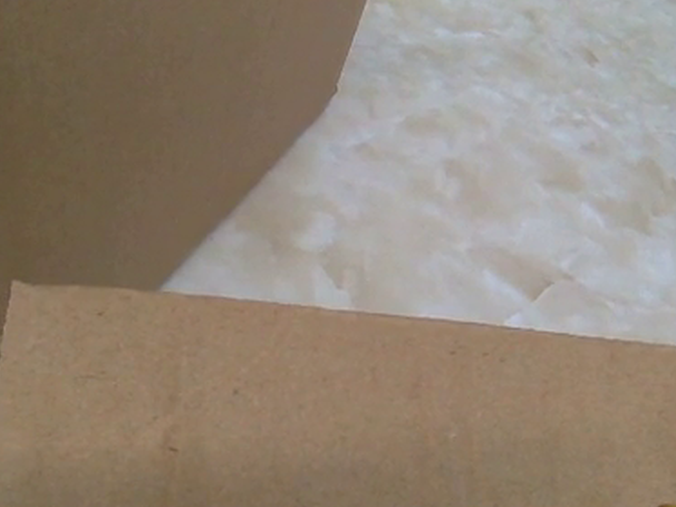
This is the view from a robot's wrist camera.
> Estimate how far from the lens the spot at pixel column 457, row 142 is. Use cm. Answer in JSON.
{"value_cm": 39.2}
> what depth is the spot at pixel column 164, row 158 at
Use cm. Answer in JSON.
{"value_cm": 21.1}
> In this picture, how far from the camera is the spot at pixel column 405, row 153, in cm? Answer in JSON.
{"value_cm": 37.3}
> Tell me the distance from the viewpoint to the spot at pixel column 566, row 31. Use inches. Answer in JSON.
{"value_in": 19.5}
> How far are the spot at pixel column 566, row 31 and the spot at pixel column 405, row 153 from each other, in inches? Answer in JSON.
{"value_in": 7.7}
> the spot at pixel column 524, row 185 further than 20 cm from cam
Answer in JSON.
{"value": true}
